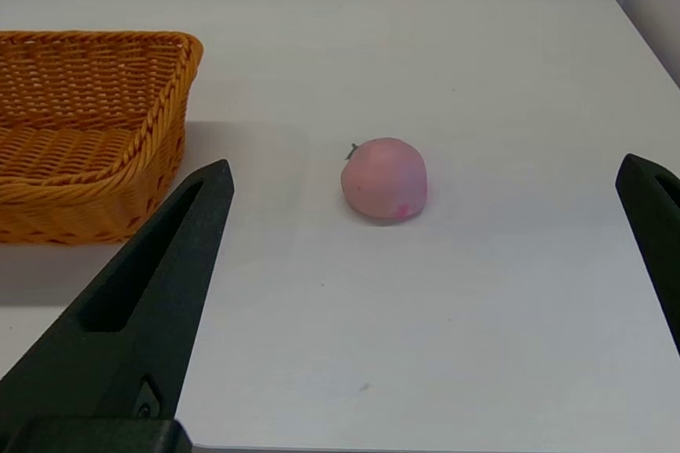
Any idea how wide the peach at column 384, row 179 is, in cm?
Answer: 5.9 centimeters
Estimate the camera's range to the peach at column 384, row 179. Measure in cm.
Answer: 32.9 centimeters
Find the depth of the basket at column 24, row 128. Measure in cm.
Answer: 43.1 centimeters
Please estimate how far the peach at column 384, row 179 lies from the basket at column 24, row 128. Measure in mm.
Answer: 327 millimeters
